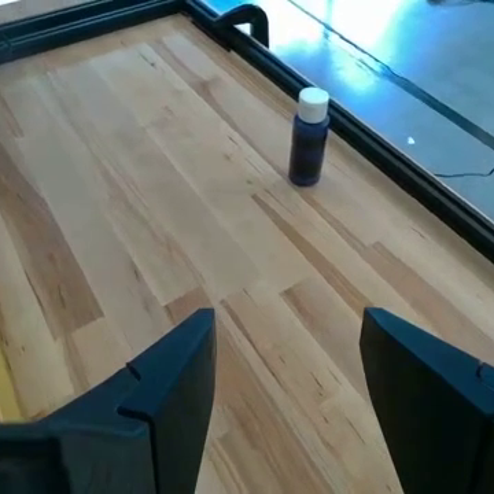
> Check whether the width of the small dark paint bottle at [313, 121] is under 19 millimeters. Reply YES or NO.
NO.
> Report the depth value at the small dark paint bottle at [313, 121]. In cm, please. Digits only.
40.7
